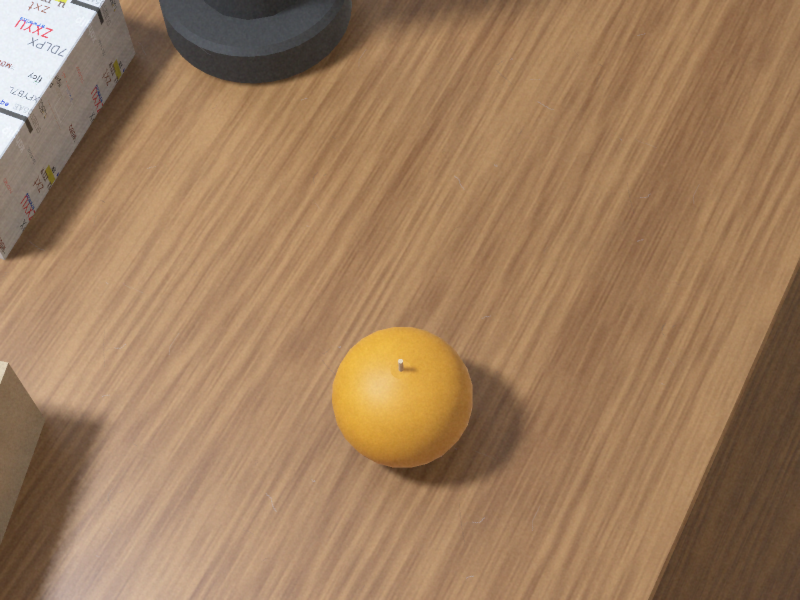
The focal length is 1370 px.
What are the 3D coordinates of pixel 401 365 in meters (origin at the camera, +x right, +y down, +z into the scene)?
(0.001, 0.033, 0.691)

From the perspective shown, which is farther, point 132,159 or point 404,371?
point 132,159

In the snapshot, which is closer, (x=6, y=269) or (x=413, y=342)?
(x=413, y=342)

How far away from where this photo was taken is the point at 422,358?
702 mm

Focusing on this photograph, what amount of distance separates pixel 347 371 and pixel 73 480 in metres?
0.167

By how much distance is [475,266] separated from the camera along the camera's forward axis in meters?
0.803

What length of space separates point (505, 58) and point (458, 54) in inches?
1.18

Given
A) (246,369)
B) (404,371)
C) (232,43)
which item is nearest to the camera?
(404,371)

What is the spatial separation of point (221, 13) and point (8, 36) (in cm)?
12.9

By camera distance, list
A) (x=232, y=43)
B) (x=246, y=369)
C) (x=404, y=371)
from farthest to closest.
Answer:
(x=232, y=43), (x=246, y=369), (x=404, y=371)

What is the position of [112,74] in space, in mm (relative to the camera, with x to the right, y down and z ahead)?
(-180, -141, 860)

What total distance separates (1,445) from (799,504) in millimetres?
1131

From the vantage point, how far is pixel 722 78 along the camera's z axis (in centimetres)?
86.2

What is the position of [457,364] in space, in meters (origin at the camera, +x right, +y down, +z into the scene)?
(0.030, 0.033, 0.713)

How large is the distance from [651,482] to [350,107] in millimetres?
299

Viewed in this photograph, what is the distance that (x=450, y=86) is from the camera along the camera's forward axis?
0.864 metres

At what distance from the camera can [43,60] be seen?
0.797 metres

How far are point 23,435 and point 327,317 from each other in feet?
0.591

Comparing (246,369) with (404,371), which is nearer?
(404,371)

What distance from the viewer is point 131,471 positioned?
2.457ft

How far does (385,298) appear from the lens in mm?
795

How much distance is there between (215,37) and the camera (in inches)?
33.16

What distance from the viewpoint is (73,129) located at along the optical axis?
0.837 m
